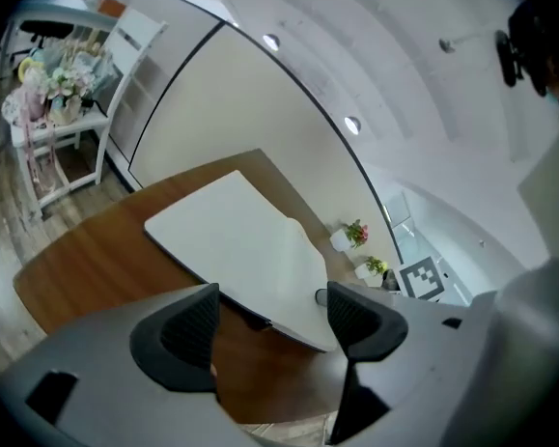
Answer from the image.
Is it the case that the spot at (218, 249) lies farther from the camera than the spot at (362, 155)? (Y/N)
N.
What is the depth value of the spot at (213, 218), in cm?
Approx. 15 centimeters.
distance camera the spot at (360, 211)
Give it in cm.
Approx. 59 centimeters.
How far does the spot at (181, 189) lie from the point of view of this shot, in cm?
Approx. 14 centimeters.
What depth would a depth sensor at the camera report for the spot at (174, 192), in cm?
Approx. 13 centimeters.
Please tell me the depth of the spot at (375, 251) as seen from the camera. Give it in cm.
Approx. 69 centimeters.
